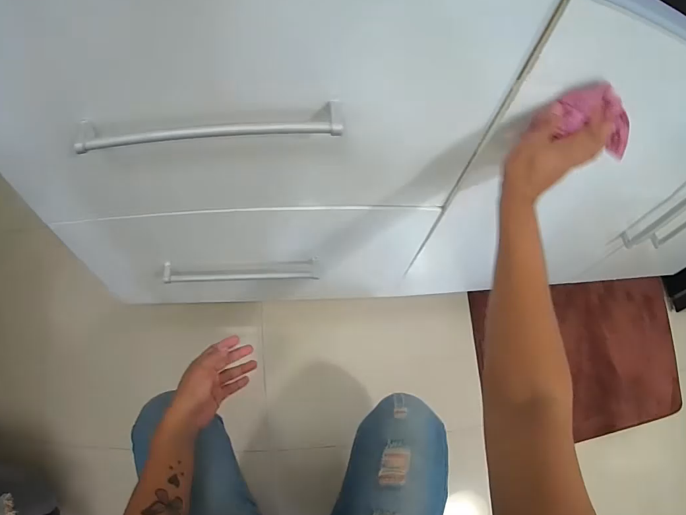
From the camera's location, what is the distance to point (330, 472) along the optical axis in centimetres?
79.2

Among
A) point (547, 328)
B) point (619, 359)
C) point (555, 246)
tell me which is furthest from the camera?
point (619, 359)

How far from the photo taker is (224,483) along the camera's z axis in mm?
478

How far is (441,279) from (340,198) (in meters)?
0.32

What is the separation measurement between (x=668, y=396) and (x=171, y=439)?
51.74 inches

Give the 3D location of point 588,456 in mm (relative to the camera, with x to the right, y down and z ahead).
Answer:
(642, 520, 831)

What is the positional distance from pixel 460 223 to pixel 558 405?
0.35 metres

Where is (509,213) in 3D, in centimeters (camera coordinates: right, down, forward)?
(16.7, -4.5, 38.5)

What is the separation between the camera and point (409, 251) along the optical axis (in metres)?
0.69

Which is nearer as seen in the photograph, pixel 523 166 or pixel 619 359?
pixel 523 166

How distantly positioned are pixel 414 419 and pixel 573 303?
26.90 inches

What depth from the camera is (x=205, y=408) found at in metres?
0.47

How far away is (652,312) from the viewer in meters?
1.02

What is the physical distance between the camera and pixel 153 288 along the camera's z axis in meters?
0.65

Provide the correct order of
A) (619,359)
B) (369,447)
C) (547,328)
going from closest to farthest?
(547,328) < (369,447) < (619,359)

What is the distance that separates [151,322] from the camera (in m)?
0.81

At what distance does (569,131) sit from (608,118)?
5.6cm

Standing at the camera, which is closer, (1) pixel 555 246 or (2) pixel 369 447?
(2) pixel 369 447

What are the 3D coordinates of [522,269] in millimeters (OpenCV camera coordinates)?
(172, 11, 364)

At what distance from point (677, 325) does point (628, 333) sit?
0.952ft

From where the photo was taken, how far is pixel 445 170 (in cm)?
48.9

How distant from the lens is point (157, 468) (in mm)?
379

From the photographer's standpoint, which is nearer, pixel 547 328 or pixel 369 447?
pixel 547 328
